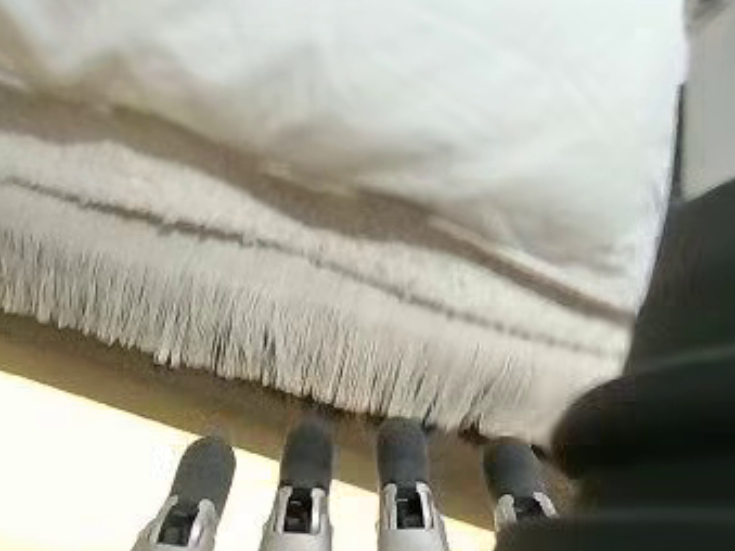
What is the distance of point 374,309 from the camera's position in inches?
9.60

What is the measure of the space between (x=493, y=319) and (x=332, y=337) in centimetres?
6.0

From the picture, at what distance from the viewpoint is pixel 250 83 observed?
0.20 meters

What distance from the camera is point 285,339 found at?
0.24m

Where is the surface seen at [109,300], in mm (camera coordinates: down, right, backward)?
(9, -94, -243)

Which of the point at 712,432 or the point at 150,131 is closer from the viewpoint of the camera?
the point at 712,432

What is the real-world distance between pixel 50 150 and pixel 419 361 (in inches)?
5.93

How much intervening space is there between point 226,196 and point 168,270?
0.04m

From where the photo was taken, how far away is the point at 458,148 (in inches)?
8.31

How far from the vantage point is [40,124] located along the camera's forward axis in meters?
0.23

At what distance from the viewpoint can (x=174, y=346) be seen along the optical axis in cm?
24.9

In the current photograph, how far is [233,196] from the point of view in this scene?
237mm

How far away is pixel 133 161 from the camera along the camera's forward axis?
0.760ft

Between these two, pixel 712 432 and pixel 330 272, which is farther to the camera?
pixel 330 272

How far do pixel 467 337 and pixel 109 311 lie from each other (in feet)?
0.43

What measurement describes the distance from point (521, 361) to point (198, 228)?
0.424 feet

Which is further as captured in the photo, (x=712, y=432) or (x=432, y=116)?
(x=432, y=116)

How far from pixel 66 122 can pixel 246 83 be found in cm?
7.4

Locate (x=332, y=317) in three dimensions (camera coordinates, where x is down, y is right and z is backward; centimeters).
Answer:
(1.6, -1.2, -24.4)

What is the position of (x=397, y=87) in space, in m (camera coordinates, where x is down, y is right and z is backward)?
(-0.057, 0.010, -0.204)

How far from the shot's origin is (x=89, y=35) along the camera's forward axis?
19.5cm
